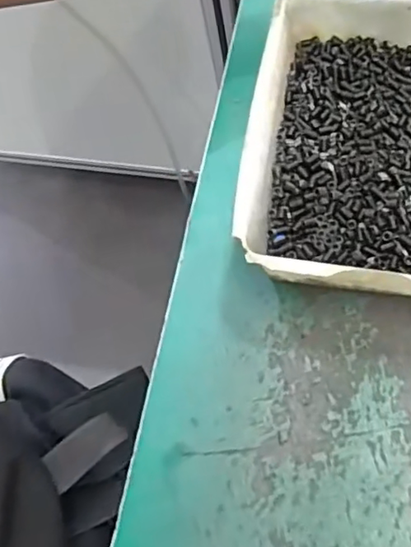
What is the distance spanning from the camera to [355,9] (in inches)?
13.74

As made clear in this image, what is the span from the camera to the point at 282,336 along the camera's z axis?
32.5cm

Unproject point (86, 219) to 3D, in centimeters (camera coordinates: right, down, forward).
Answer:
(-24.5, -12.1, 123.7)

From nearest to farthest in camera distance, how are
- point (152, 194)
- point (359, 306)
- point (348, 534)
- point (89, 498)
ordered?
point (348, 534)
point (359, 306)
point (89, 498)
point (152, 194)

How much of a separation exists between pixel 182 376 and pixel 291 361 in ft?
0.20

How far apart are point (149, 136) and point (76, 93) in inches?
5.66

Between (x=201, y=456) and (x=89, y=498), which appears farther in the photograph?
(x=89, y=498)

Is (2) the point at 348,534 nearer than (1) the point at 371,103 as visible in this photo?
Yes

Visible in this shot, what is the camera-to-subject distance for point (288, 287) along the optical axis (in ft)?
1.09

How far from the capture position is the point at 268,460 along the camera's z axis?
0.30 metres

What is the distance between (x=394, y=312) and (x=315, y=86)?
5.99 inches

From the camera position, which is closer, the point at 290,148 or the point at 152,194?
the point at 290,148

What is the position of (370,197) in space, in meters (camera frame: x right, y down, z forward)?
(0.097, -0.045, 0.321)

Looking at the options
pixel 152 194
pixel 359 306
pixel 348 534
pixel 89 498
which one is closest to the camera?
pixel 348 534

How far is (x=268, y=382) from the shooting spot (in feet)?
1.04

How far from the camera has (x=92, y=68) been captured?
907 millimetres

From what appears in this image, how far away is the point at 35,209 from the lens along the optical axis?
4.106 feet

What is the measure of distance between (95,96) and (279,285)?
2.414ft

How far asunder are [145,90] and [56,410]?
0.62 metres

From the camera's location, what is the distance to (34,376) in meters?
0.48

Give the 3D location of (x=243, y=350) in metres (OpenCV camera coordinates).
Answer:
(0.023, 0.042, 0.326)

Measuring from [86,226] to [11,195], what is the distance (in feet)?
0.59

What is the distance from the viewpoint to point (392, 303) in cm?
31.9
